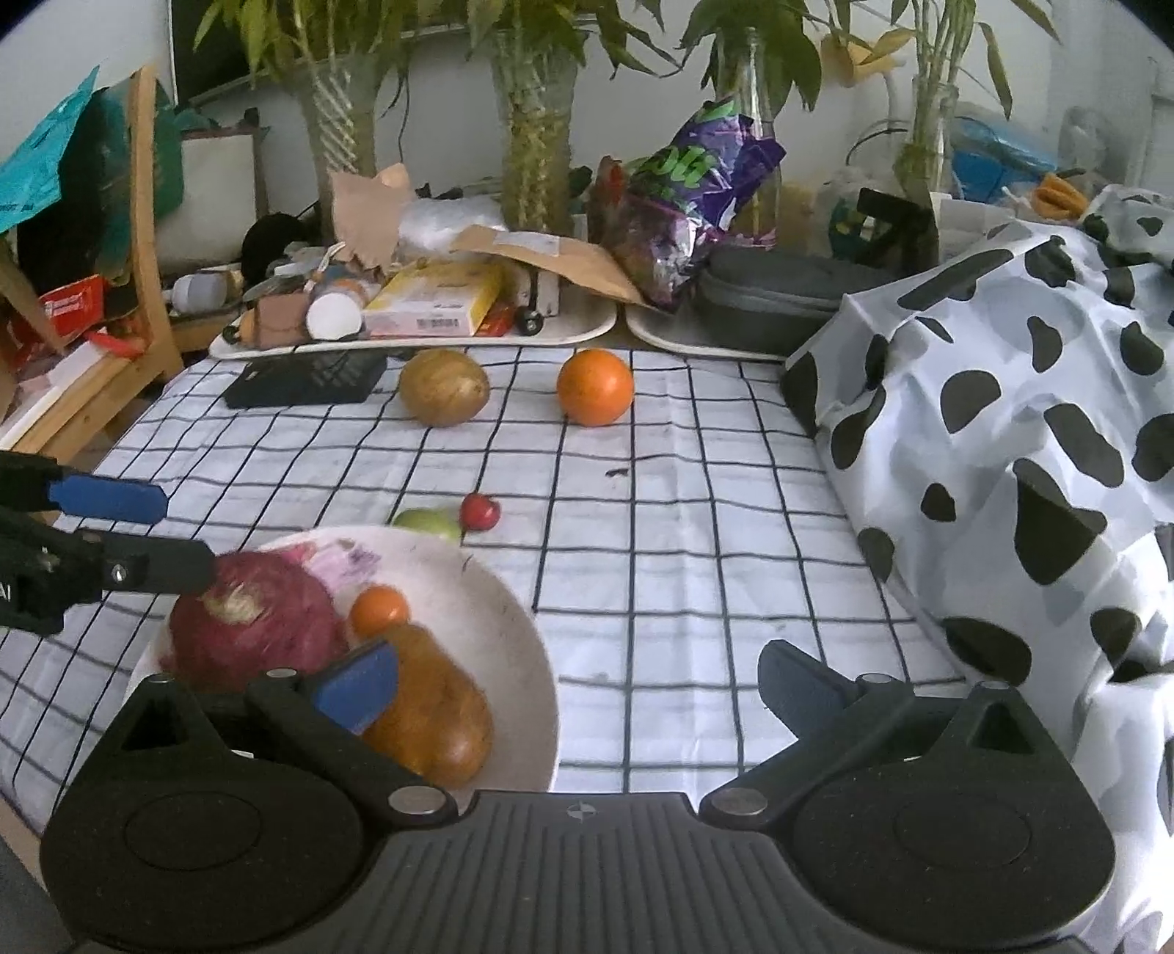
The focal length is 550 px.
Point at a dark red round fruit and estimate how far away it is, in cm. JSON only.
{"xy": [478, 511], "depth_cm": 29.6}
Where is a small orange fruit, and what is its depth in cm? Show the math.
Position in the image: (596, 389)
Edge pixels: (557, 388), (633, 388)
Span in the image = 633 - 557 = 76 px
True span ≈ 5.1 cm
Depth = focal length · true span / span in the image = 550 · 5.1 / 76 = 36.9 cm
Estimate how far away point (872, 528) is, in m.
0.286
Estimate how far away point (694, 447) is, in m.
0.356
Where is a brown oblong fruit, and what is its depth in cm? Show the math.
Position in the image: (442, 385)
Edge pixels: (444, 349), (444, 426)
Span in the image = 426 - 349 = 77 px
True span ≈ 5.2 cm
Depth = focal length · true span / span in the image = 550 · 5.2 / 77 = 37.1 cm
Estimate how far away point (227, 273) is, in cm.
79.9
